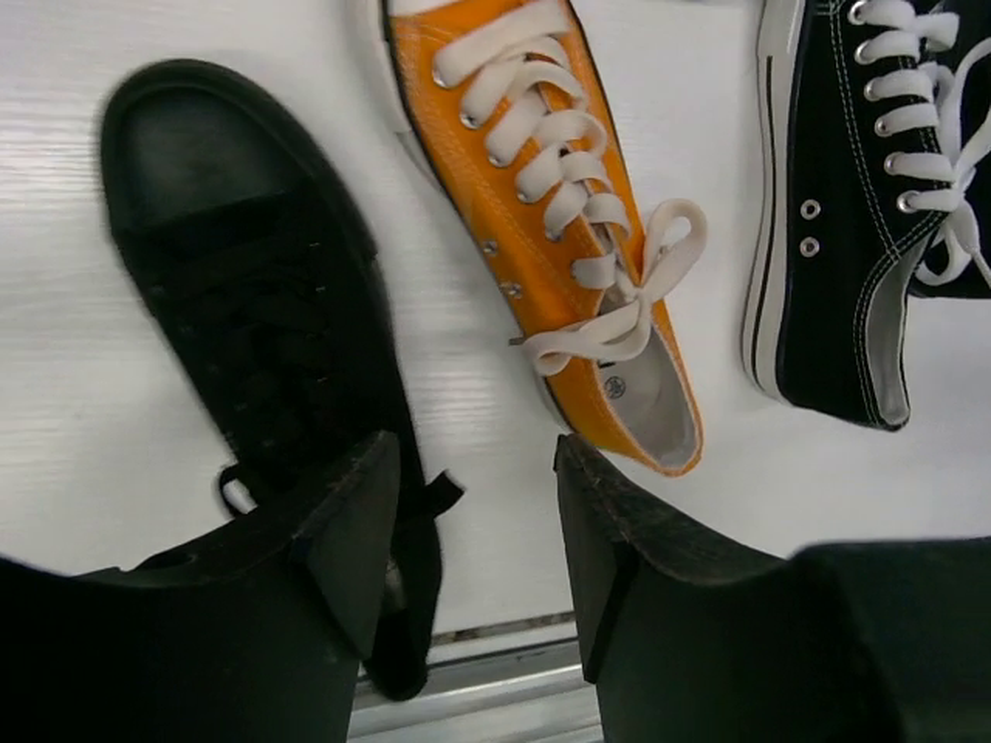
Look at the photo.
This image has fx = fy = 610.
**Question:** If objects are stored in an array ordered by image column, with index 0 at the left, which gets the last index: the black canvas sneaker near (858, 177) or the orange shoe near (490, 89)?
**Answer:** The black canvas sneaker.

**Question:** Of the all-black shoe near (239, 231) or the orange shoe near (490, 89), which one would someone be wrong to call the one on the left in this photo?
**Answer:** The orange shoe.

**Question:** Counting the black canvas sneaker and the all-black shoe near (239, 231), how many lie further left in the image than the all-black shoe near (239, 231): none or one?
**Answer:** None.

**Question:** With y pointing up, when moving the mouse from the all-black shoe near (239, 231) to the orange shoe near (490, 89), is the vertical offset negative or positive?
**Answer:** Positive.

